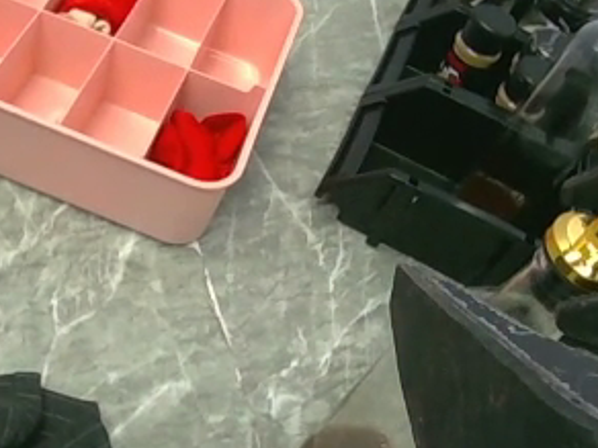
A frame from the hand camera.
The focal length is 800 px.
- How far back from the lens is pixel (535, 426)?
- 9.1 centimetres
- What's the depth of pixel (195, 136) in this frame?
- 55.7 centimetres
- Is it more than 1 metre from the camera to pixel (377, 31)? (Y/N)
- N
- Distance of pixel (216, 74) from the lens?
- 68.2 centimetres
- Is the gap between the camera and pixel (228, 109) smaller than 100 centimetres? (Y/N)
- Y
